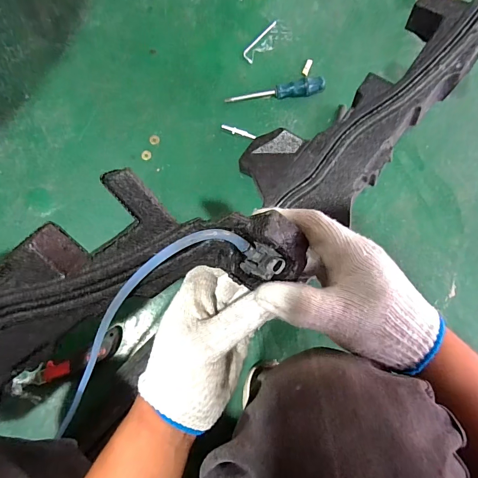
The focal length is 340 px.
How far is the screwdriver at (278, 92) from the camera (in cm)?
67.0
